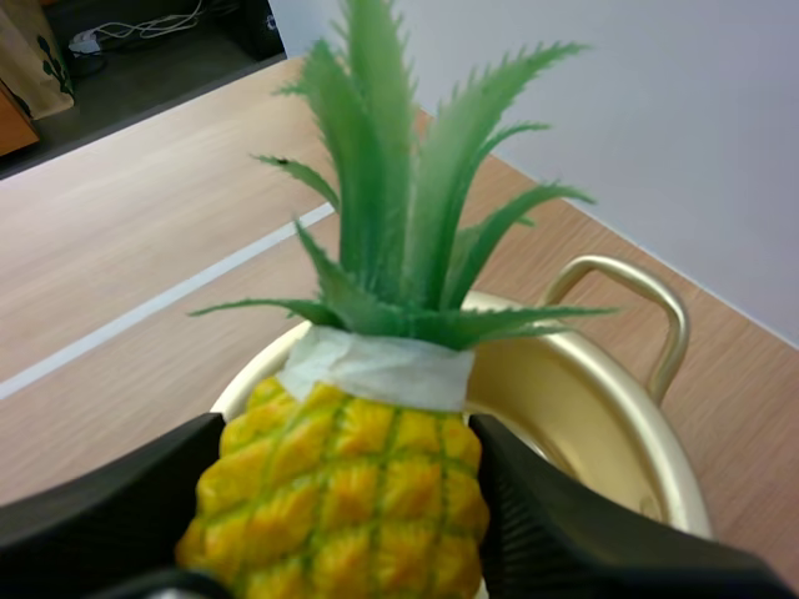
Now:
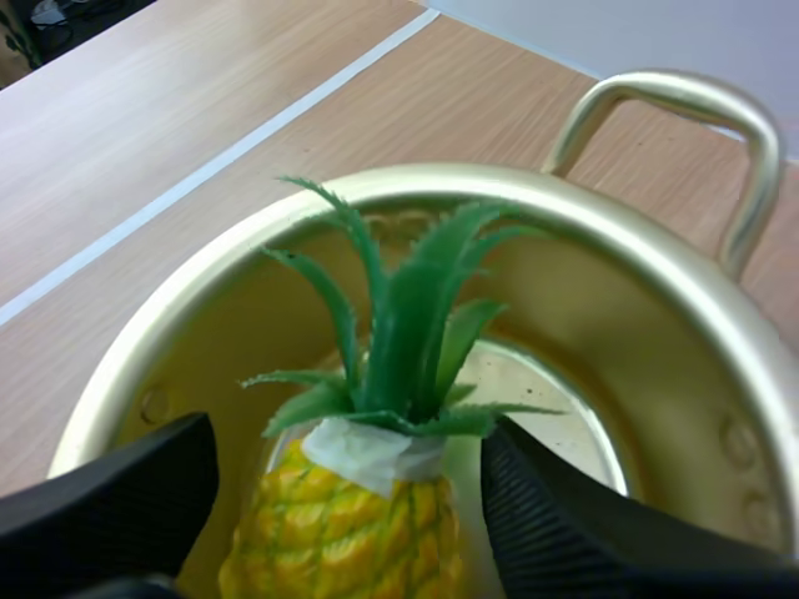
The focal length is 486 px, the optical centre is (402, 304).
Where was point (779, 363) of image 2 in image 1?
[677, 473]
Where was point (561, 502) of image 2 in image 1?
on the gripper
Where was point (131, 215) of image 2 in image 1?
[195, 275]
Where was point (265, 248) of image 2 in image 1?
moved
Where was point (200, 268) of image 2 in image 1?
[290, 351]
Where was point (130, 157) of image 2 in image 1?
[196, 224]
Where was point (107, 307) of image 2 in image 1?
[171, 353]
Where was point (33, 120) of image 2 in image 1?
[111, 177]
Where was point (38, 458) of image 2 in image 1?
hidden
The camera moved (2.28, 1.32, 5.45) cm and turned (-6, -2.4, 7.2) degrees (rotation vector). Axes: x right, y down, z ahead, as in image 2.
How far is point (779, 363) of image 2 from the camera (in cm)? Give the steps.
Same point in image 1: (677, 473)
Lens distortion: small
With the camera's turn undone = (677, 473) rotated by (6, 2.4, -7.2) degrees = (713, 385)
Shift in x = 713 − 779 = -66 px
Pixels from centre = 713 − 402 = 311 px
Depth = (focal length × move right − pixels from centre × move ahead) / shift = (486 × 2.28 − 311 × 5.45) / (-66) = (1108.08 − 1694.95) / (-66) = -586.87 / (-66) = 8.9 cm
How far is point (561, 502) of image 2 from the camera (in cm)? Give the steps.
Same point in image 1: it moves with the camera, so can't triangulate
Depth ≈ 7.1 cm
